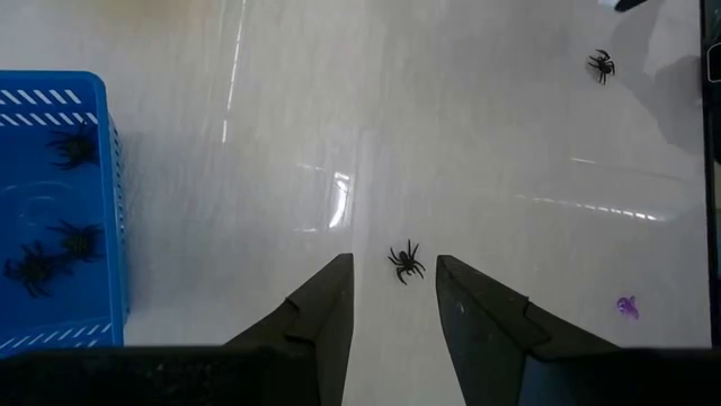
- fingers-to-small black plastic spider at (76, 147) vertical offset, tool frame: Up by 0.012 meters
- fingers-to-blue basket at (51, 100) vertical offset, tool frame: Up by 0.042 meters
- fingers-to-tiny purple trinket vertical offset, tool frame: Down by 0.152 meters
